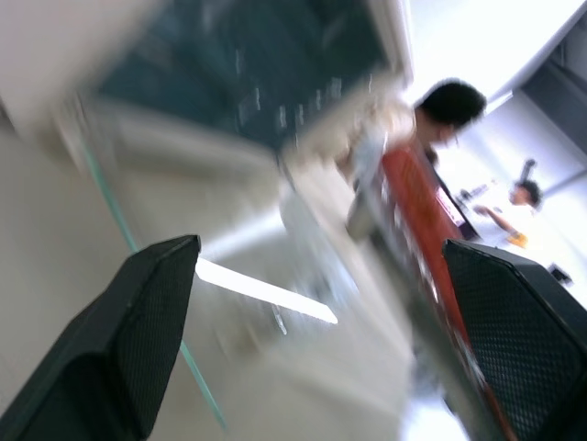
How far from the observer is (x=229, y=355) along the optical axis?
190 mm

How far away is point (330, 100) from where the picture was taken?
1.245ft

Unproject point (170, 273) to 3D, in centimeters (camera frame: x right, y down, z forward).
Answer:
(-2.7, 1.1, 8.1)

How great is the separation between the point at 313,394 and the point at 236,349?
62 mm

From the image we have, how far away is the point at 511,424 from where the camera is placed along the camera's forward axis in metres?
0.070

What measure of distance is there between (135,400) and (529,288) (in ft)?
0.248

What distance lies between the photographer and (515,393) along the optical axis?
0.228ft

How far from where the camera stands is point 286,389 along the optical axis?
0.208 meters

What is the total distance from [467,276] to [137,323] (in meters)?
0.076

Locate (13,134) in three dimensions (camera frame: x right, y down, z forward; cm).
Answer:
(-13.4, -4.2, 17.1)

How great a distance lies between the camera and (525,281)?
0.070 meters

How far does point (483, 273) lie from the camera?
82mm

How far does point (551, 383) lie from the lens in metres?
0.062

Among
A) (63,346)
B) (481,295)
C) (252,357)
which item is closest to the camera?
(63,346)

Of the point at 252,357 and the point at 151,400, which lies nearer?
the point at 151,400

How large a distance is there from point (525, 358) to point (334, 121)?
0.352 meters

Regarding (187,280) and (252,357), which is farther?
(252,357)

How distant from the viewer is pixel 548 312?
0.063 meters

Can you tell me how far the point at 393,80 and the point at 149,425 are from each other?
0.370 m

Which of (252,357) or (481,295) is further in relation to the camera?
(252,357)

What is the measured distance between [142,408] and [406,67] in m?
0.366

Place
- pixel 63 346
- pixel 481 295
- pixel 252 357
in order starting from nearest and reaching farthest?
pixel 63 346 → pixel 481 295 → pixel 252 357

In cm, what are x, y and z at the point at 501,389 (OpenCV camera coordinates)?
(4.3, 3.4, 7.4)
